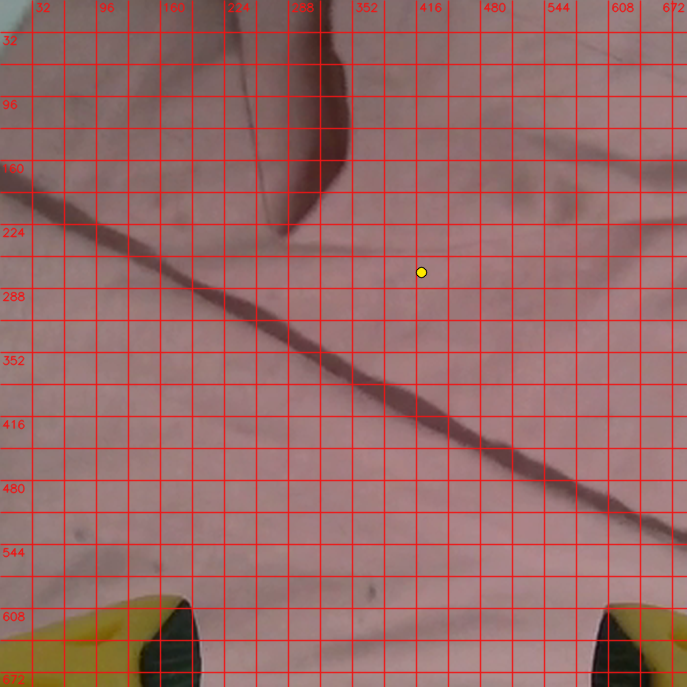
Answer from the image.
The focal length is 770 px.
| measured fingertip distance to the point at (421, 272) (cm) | 13.3 |
